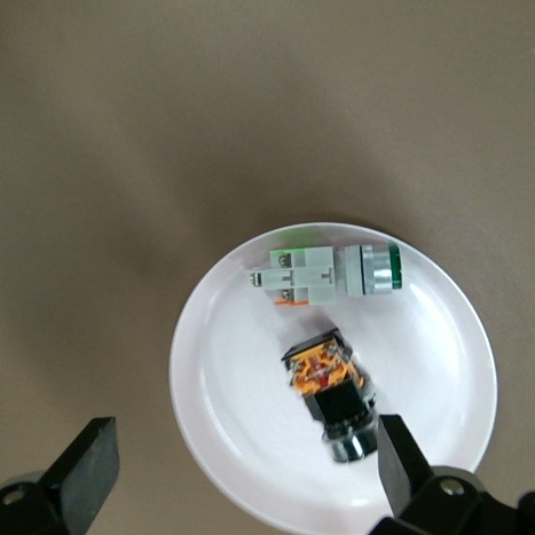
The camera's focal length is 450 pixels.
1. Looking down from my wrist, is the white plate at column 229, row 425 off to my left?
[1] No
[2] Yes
2
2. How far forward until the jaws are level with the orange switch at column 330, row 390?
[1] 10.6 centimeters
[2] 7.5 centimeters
2
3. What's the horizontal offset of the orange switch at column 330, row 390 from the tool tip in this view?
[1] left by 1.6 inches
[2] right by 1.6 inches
2
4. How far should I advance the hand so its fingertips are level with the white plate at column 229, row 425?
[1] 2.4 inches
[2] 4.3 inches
2
